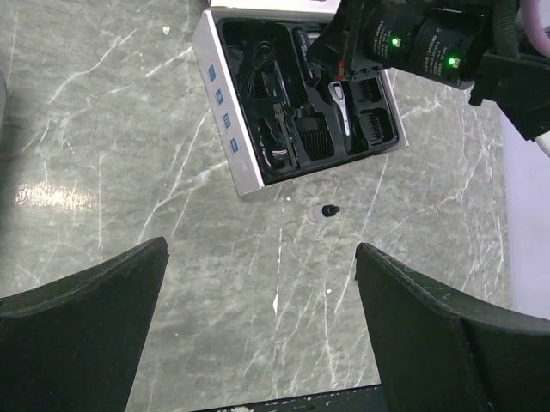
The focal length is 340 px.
The tiny bottle at <320, 212> is the target; the vertical direction the box at <333, 132> needs to travel in the image is down.
Looking at the tiny bottle at <320, 212>, you'd find the gripper off to the left in this shot.
Compared with the box at <333, 132>, the jaws are further to the left in the image.
